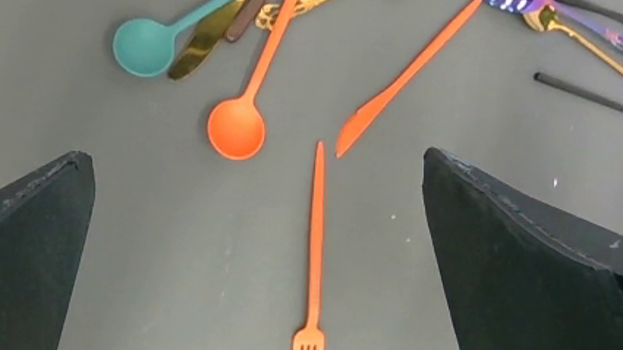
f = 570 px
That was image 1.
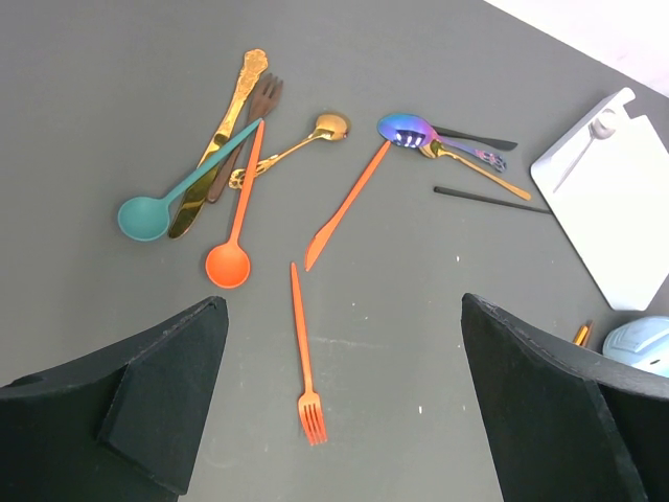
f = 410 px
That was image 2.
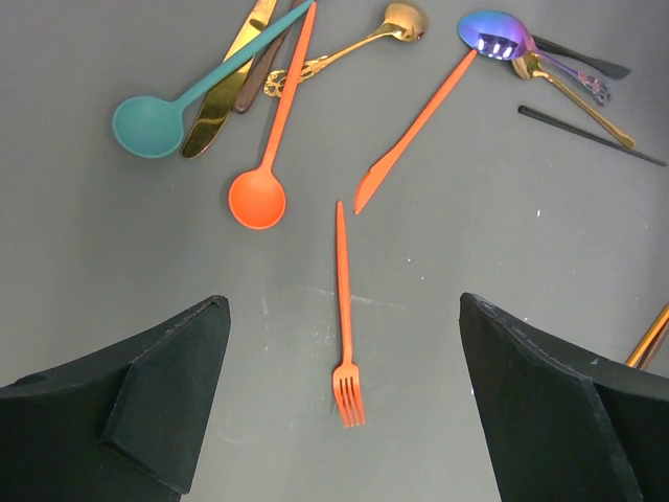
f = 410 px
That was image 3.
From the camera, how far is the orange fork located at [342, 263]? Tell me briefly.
Looks like 13.0 inches.
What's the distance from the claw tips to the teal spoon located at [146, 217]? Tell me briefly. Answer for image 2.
Close to 11.2 inches.
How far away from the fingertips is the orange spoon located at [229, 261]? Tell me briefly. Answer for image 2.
Around 10.5 inches to the orange spoon located at [229, 261].
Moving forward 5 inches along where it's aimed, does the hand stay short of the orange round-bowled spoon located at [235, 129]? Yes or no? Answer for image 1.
Yes
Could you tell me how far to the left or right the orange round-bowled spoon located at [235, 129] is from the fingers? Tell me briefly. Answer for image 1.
Around 0.6 inches to the left.
